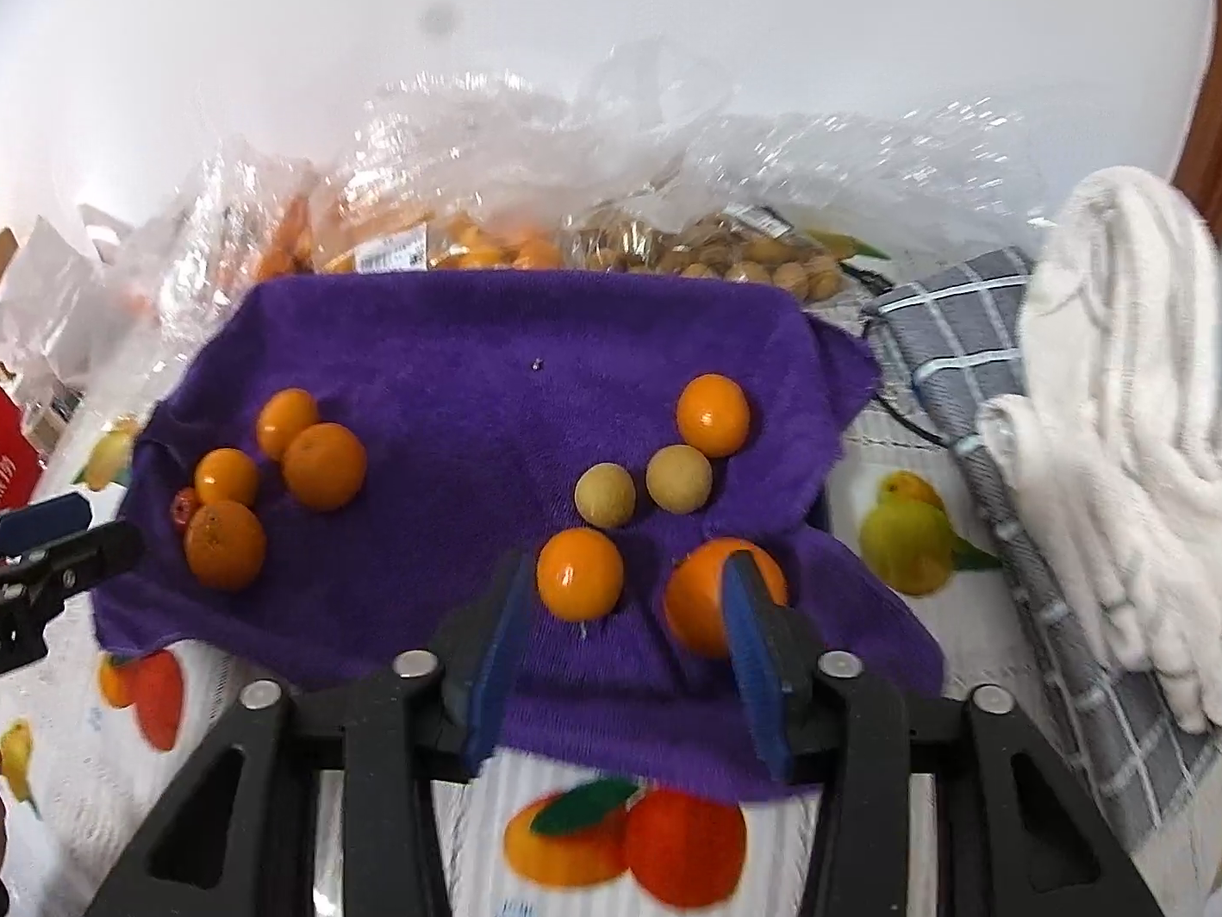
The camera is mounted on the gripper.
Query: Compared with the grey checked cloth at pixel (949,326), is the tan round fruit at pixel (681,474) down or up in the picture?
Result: down
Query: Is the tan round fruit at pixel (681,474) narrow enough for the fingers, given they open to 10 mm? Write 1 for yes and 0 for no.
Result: 0
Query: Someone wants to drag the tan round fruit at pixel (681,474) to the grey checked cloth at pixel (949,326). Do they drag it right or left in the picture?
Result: right
